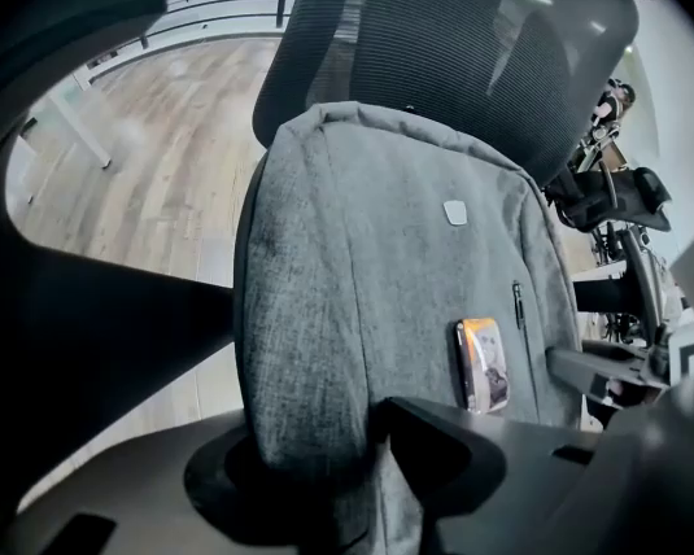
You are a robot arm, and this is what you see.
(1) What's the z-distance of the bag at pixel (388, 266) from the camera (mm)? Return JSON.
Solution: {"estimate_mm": 121}
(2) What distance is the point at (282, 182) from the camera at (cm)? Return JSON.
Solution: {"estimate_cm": 10.0}
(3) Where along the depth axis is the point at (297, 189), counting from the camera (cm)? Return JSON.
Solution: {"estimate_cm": 10.1}
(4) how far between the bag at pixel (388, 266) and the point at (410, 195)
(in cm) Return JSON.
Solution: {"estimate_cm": 6.0}
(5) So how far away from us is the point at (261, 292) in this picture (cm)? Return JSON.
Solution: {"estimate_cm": 7.9}
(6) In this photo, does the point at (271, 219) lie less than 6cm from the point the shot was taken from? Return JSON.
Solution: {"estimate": false}
